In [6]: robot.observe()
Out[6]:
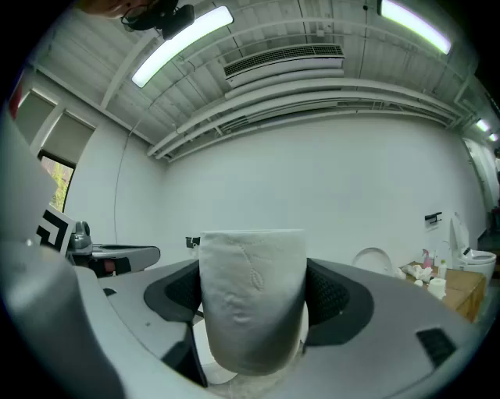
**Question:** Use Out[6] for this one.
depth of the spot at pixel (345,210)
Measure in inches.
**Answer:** 37.7 in

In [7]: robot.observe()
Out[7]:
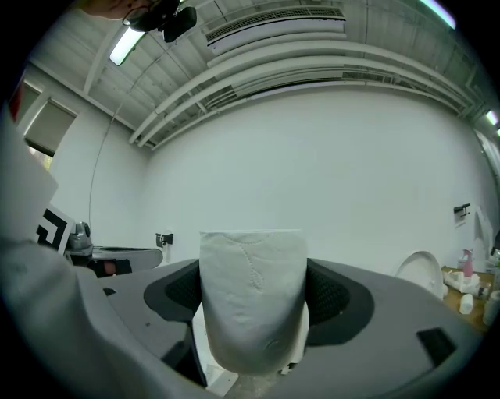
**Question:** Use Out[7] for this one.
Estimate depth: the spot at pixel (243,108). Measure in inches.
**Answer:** 47.2 in

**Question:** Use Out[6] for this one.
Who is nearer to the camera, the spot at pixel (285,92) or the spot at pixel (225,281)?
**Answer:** the spot at pixel (225,281)

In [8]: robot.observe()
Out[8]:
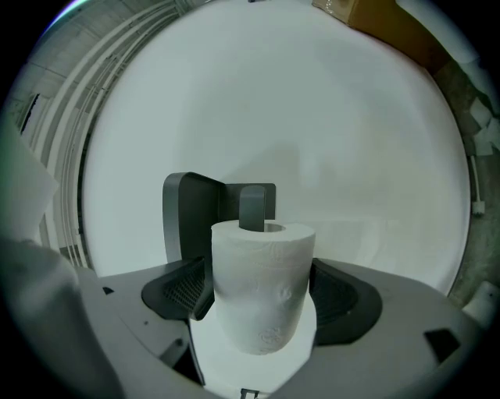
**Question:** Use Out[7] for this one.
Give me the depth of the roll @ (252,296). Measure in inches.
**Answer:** 2.4 in

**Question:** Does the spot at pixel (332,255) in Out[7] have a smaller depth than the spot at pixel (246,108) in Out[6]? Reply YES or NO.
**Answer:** YES

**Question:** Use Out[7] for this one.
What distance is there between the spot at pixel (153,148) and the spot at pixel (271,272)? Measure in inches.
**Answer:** 106.9 in

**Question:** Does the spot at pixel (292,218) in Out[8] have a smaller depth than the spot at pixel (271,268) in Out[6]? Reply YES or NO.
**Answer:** NO

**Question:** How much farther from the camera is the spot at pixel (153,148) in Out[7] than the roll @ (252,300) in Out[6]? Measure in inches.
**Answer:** 66.8 in

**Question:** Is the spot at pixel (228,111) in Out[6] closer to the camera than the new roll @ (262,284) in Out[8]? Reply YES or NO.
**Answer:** NO

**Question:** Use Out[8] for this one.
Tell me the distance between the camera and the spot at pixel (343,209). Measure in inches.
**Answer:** 5.9 in

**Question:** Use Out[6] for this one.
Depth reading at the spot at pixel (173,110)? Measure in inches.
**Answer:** 56.1 in

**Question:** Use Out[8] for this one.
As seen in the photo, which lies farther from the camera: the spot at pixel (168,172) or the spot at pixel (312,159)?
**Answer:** the spot at pixel (168,172)

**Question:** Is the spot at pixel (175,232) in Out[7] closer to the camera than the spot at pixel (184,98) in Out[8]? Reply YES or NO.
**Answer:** NO

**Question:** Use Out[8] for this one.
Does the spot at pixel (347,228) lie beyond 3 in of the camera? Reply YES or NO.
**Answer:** YES

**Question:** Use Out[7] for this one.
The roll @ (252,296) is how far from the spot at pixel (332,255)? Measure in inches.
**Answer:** 29.2 in

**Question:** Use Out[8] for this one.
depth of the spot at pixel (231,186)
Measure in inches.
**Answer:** 6.8 in

